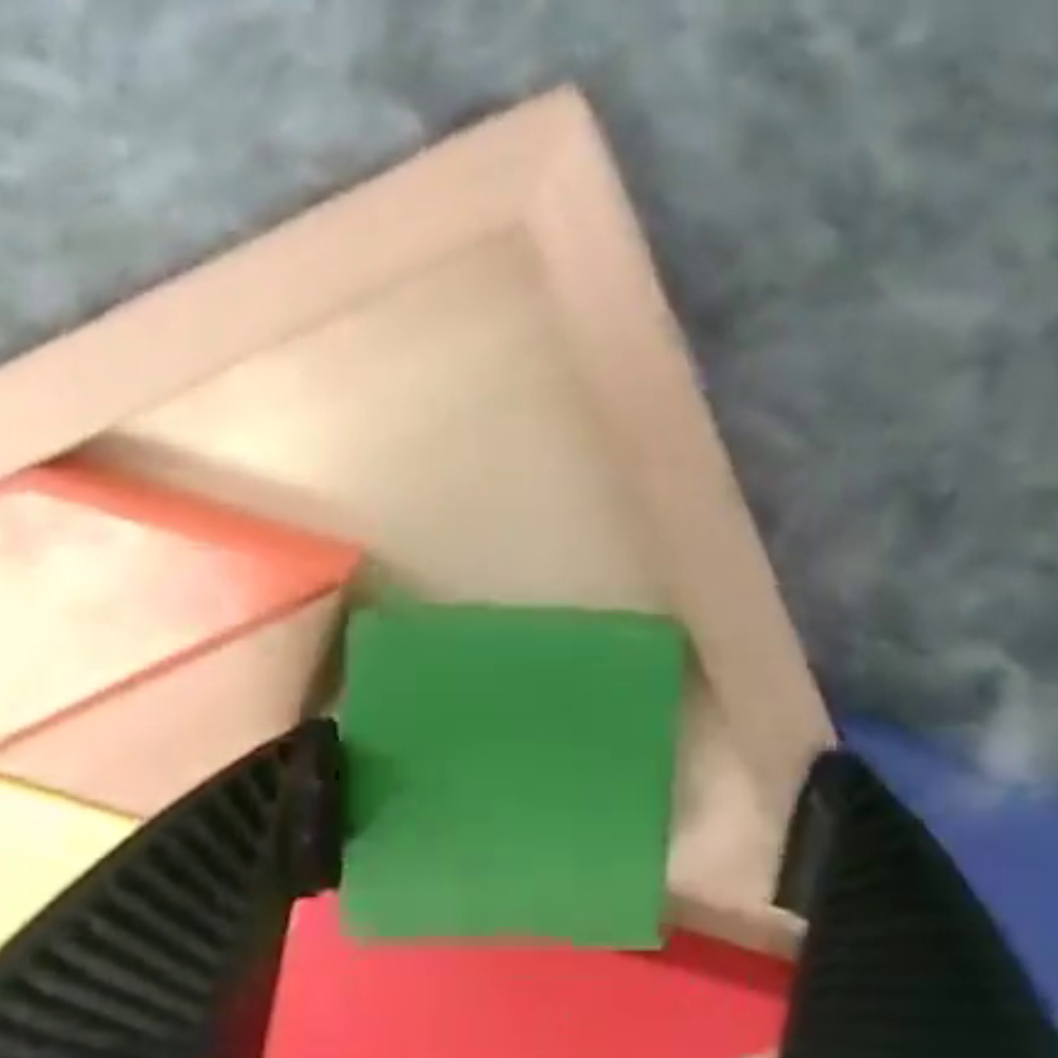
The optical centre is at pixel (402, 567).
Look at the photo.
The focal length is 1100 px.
(1) Give the green square's coordinates in the camera frame, in metres, with axes x right, y down, z forward.
Solution: (0.012, 0.019, 0.128)
